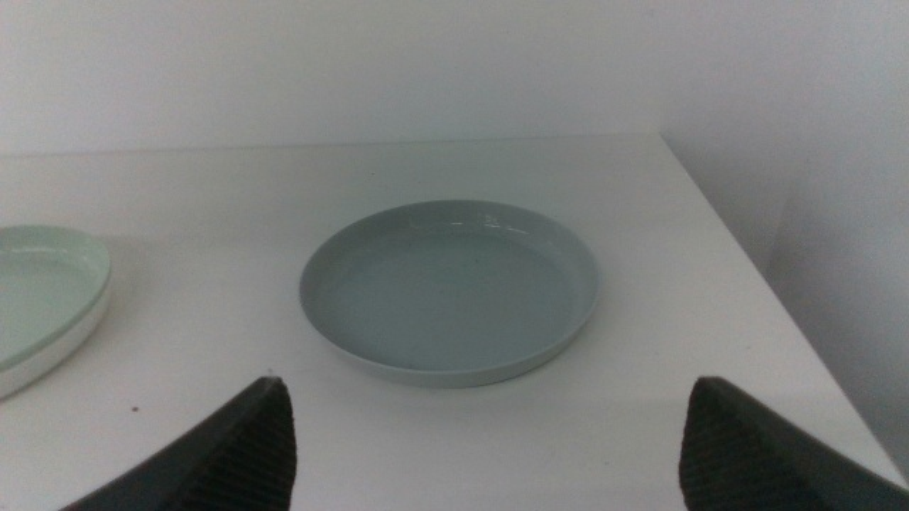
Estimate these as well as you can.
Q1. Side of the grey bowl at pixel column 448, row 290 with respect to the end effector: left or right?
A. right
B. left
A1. B

